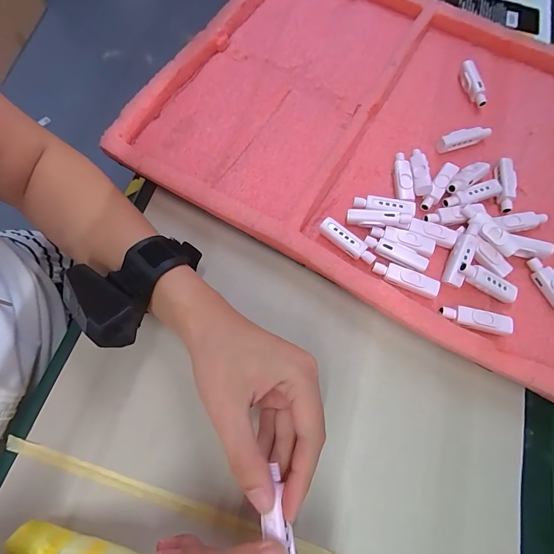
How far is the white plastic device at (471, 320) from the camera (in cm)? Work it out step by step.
Endpoints: (439, 311), (513, 328)
True size ≈ 6.4 cm
Size in the image = √((513 − 439)² + (328 − 311)²) = 76 px
Focal length ≈ 330 px
Depth = focal length × true size ÷ size in the image = 330 × 6.4 ÷ 76 = 27.8 cm
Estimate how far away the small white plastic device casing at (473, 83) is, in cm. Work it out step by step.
Endpoints: (463, 61), (482, 106)
True size ≈ 5.4 cm
Size in the image = √((482 − 463)² + (106 − 61)²) = 49 px
Depth = focal length × true size ÷ size in the image = 330 × 5.4 ÷ 49 = 36.4 cm
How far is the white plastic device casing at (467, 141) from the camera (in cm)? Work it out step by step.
Endpoints: (435, 146), (492, 130)
True size ≈ 6.1 cm
Size in the image = √((492 − 435)² + (146 − 130)²) = 59 px
Depth = focal length × true size ÷ size in the image = 330 × 6.1 ÷ 59 = 34.1 cm
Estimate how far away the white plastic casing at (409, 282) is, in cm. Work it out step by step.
Endpoints: (373, 266), (439, 291)
True size ≈ 6.1 cm
Size in the image = √((439 − 373)² + (291 − 266)²) = 71 px
Depth = focal length × true size ÷ size in the image = 330 × 6.1 ÷ 71 = 28.4 cm
